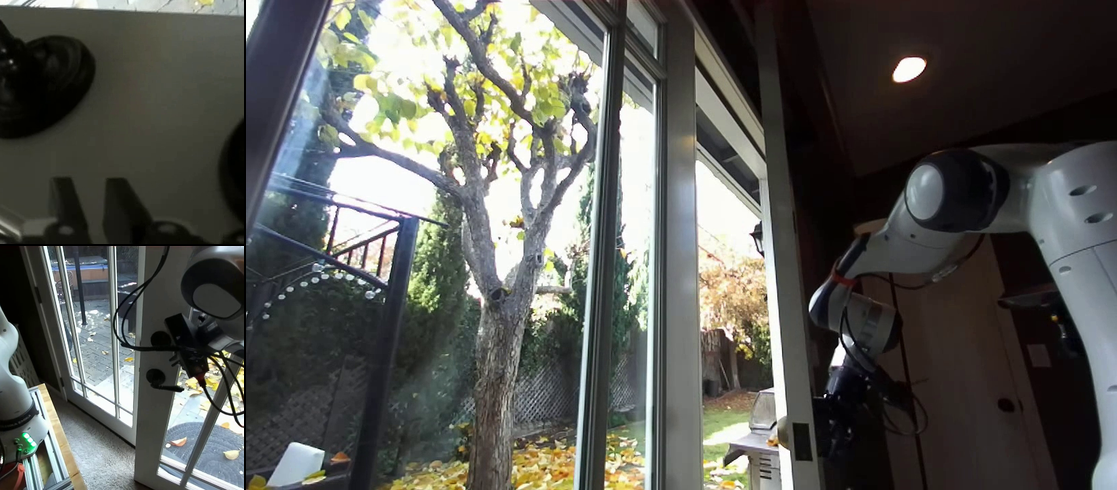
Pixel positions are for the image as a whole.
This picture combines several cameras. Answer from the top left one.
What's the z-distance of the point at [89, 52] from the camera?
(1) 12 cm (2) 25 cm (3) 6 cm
2
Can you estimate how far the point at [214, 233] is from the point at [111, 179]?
4 cm.
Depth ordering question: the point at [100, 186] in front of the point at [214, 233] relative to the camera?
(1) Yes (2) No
2
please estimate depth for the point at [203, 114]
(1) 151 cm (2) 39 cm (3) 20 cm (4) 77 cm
3
